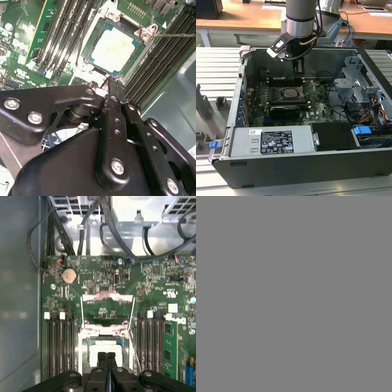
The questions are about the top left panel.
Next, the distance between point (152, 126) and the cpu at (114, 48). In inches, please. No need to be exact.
5in
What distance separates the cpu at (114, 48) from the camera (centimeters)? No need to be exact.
19cm
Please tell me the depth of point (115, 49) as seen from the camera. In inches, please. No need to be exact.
8in
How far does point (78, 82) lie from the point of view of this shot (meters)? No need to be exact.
0.23m
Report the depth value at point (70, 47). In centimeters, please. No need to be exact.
20cm
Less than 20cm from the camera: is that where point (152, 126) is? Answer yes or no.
yes
